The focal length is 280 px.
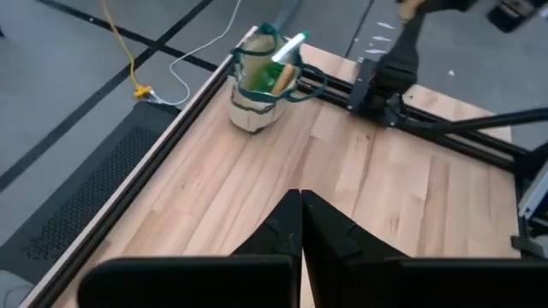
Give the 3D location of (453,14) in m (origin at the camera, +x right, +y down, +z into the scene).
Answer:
(1.716, -1.372, 2.655)

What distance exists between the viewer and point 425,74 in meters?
2.139

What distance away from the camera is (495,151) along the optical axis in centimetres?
66.0

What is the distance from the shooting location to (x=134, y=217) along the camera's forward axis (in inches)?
19.47

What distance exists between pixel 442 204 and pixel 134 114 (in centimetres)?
83.1

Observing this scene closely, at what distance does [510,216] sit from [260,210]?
0.531 metres

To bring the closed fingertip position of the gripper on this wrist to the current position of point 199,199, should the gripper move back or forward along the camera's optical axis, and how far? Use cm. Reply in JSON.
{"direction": "forward", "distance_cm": 41.7}

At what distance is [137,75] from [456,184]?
6.058 ft

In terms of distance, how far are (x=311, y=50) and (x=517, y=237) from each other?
2.142 feet

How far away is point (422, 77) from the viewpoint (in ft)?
6.949

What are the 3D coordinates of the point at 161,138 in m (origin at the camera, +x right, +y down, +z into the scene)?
(-0.239, -0.038, 0.576)

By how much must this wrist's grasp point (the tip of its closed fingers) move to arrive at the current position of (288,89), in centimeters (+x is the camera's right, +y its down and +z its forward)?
(1.2, -14.5, 41.2)

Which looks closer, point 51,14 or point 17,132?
point 17,132

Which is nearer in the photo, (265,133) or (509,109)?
(265,133)

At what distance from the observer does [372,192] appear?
57.6cm

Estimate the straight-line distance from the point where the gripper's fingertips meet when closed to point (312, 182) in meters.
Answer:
0.469

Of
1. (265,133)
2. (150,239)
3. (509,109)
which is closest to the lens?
(150,239)

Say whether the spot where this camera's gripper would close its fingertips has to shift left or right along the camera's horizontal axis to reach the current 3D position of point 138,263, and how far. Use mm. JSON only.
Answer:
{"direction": "left", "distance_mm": 28}

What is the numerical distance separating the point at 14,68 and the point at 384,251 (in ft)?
7.825

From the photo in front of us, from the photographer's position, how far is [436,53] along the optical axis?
7.523 feet

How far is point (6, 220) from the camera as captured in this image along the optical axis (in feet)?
4.089

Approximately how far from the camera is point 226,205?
0.526 meters

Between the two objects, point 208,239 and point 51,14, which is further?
point 51,14

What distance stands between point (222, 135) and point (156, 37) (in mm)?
1792

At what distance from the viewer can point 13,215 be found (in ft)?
4.136

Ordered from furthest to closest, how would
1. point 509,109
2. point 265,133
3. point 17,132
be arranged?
point 509,109 > point 17,132 > point 265,133

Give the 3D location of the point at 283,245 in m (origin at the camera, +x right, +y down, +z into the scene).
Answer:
(0.002, 0.020, 0.064)
